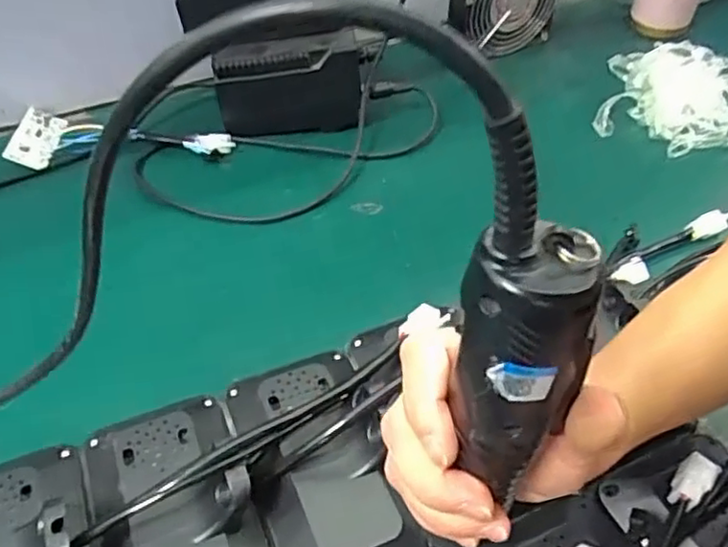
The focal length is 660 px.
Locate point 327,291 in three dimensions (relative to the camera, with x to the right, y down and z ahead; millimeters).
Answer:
(-34, 17, 601)

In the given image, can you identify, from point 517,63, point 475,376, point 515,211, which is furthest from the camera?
point 517,63

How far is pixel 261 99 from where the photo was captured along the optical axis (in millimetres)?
636

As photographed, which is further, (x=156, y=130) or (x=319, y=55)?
(x=156, y=130)

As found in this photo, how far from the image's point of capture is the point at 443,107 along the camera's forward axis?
0.723 metres

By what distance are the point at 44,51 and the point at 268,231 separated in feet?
0.986

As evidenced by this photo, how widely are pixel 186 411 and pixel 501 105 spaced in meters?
0.333

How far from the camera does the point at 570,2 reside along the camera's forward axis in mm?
864

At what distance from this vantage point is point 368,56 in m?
0.665

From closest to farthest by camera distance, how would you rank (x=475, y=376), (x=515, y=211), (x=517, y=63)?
1. (x=515, y=211)
2. (x=475, y=376)
3. (x=517, y=63)

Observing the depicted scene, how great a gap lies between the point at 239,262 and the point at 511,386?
401 millimetres

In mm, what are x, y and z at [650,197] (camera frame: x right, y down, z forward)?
(255, -67, 596)

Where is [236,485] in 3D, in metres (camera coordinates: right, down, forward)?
(-0.070, 0.116, 0.356)

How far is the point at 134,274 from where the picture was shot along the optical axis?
536 millimetres

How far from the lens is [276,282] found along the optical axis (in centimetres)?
58.6

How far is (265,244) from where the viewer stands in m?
0.571

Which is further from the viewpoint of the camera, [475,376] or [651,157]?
[651,157]

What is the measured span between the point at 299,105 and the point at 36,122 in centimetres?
27.2

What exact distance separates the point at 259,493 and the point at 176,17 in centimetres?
47.3

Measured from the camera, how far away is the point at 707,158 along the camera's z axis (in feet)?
2.081

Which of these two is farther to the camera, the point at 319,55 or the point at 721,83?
the point at 721,83

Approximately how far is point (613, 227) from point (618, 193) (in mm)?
48

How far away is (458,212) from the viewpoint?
23.77 inches
